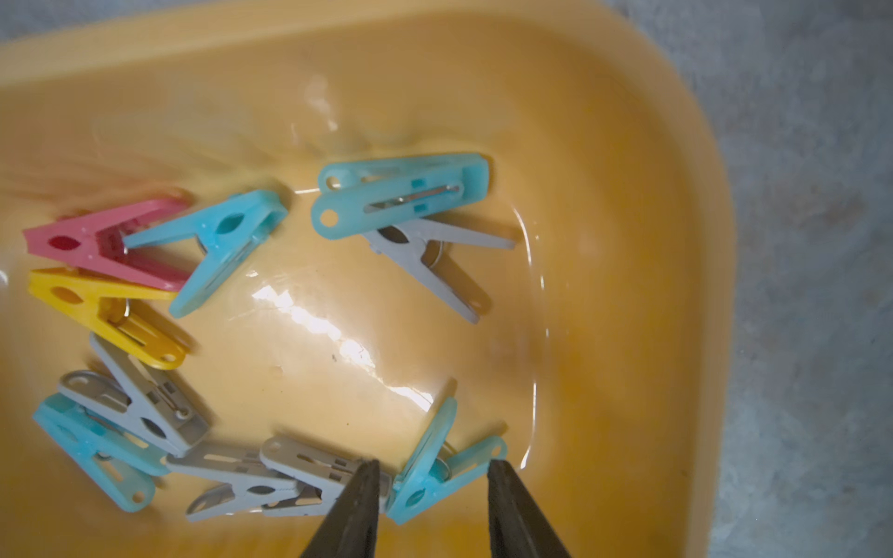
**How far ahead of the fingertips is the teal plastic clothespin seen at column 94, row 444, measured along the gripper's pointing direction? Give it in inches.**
around 1.0 inches

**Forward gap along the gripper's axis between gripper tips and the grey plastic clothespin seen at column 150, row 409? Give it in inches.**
around 1.1 inches

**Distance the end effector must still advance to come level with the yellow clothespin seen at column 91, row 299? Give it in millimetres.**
around 37 millimetres

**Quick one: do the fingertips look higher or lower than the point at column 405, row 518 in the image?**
higher

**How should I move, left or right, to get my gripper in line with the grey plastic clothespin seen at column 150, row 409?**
left

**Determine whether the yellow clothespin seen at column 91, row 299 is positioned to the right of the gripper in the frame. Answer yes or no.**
no

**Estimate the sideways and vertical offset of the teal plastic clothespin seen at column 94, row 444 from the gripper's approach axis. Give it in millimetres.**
142 millimetres to the left, 22 millimetres down

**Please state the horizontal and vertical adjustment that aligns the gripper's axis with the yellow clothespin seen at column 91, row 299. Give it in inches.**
4.9 inches to the left, 1.4 inches up

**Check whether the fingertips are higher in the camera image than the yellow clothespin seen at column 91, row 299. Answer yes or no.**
no

